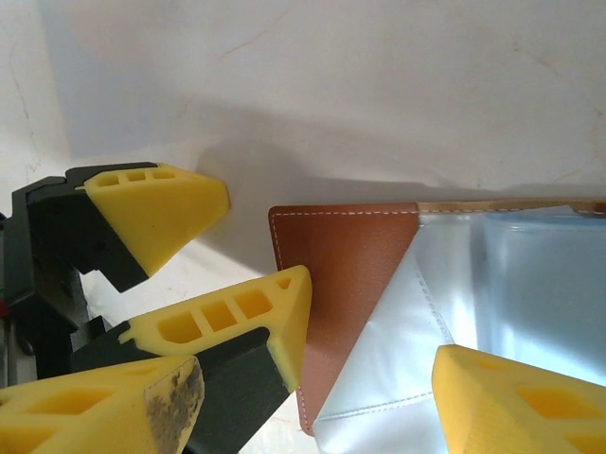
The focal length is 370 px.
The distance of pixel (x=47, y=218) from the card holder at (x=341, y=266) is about 11.9 cm.
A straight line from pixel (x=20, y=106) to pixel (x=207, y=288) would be 25.4 cm long.
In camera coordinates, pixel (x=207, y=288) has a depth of 21.8 cm.
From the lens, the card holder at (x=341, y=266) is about 13.5 cm away.
